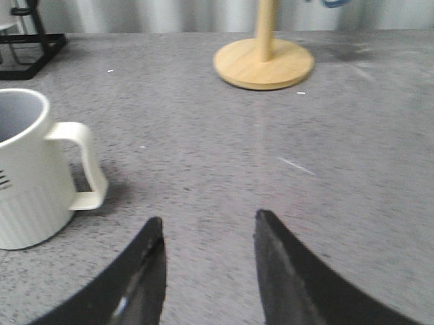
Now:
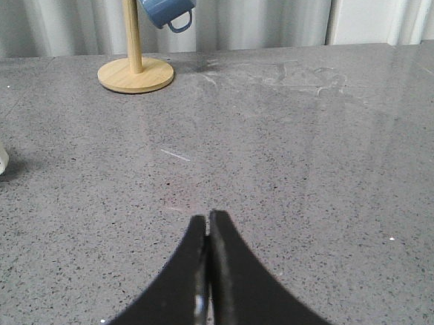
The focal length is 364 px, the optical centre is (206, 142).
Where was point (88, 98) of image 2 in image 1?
[202, 93]
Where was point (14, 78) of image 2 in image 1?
[116, 59]
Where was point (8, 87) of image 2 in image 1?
[110, 71]
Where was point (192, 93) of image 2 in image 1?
[341, 95]
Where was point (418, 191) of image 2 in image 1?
out of view
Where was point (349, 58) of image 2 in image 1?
out of view
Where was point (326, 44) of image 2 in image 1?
out of view
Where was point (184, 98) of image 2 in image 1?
[330, 102]
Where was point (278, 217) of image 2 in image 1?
out of view
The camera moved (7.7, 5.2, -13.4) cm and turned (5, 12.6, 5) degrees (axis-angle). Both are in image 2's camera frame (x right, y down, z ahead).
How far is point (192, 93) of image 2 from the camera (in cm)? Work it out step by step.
In image 1: (341, 95)
Lens distortion: small
With the camera's turn undone = (341, 95) rotated by (-5, -12.6, -5) degrees = (252, 121)
Shift in x = 252 - 192 = 60 px
Pixels from centre = 252 - 206 = 46 px
Depth = (focal length * move right - pixels from centre * move ahead) / shift = (364 * 7.7 - 46 * (-13.4)) / 60 = (2802.8 - (-616.4)) / 60 = 3419.2 / 60 = 57.0 cm
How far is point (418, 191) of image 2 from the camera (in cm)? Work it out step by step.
In image 1: out of view, so can't triangulate
Depth ≈ 37.6 cm
